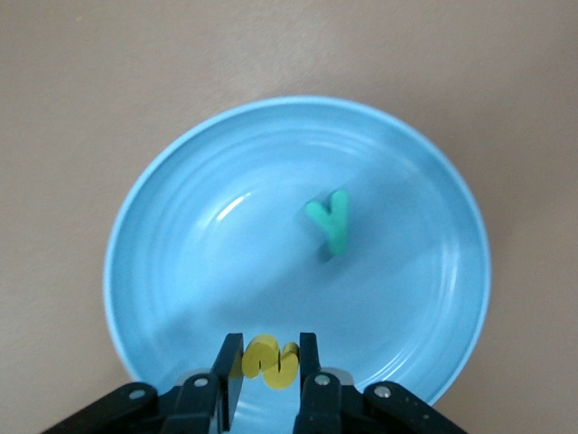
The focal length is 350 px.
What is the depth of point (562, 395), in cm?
22.7
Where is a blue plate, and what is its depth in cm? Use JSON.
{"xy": [208, 271], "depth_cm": 19.2}
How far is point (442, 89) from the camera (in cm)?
18.8
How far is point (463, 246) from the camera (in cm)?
18.6
